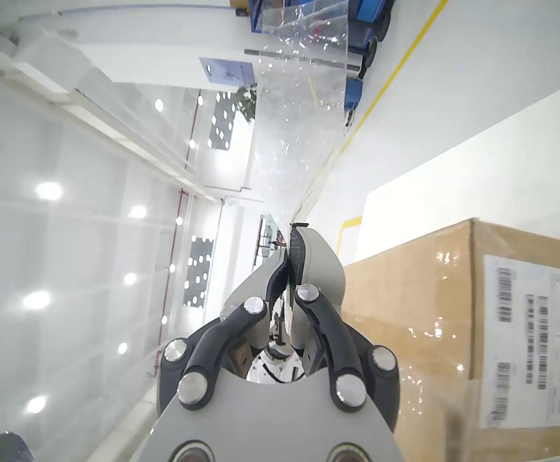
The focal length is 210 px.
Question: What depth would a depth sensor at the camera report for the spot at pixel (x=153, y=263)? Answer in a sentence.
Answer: I'd estimate 4.84 metres.

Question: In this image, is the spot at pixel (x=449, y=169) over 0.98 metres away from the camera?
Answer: no

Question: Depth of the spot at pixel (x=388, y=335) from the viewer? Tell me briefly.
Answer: About 0.20 metres from the camera.

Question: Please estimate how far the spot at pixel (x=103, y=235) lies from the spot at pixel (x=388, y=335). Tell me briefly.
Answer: Approximately 4.68 metres.

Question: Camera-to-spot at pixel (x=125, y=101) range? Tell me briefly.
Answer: Estimated at 3.57 metres.

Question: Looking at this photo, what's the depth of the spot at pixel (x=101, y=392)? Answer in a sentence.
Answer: Its depth is about 3.71 metres.

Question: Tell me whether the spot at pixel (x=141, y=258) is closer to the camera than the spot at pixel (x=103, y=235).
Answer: no

